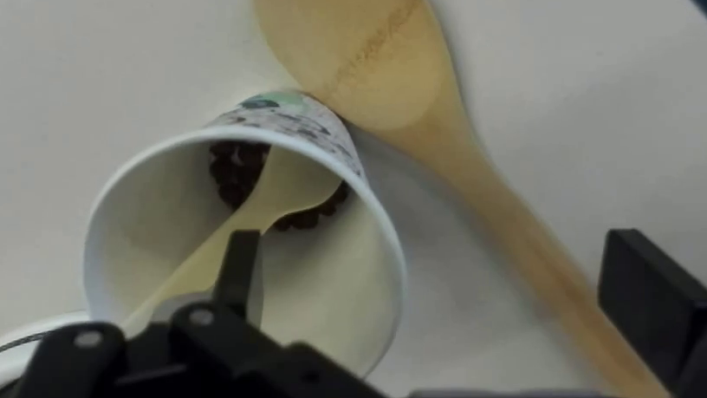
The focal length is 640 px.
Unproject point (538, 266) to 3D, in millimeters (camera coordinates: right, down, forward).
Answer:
(81, 30, 287)

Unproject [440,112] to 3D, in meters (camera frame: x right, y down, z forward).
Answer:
(0.035, -0.035, 0.259)

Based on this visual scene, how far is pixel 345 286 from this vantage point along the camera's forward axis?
0.740 feet

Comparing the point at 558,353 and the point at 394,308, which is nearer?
the point at 394,308

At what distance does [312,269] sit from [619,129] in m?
0.139

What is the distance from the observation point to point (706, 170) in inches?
10.77

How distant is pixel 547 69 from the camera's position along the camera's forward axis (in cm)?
25.8

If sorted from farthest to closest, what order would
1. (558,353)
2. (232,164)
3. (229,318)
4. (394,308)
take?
1. (558,353)
2. (232,164)
3. (394,308)
4. (229,318)

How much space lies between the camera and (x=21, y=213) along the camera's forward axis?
0.934 ft

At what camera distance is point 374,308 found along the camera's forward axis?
0.204 m

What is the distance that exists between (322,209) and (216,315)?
0.151m

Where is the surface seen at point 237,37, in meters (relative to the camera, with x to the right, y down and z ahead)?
(-0.047, -0.066, 0.254)

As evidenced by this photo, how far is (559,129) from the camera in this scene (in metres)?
0.268

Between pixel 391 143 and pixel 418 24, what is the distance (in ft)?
0.159

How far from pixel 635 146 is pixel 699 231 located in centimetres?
5.0

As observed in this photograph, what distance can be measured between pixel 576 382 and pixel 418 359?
2.98 inches

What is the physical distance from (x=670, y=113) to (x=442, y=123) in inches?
3.62

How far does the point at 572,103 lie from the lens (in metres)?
0.263

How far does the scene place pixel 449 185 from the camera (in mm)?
274

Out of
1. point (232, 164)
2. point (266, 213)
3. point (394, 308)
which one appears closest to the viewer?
point (394, 308)

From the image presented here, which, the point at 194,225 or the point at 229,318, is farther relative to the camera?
the point at 194,225

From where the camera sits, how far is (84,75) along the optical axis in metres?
0.260

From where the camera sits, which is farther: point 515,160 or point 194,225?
point 515,160
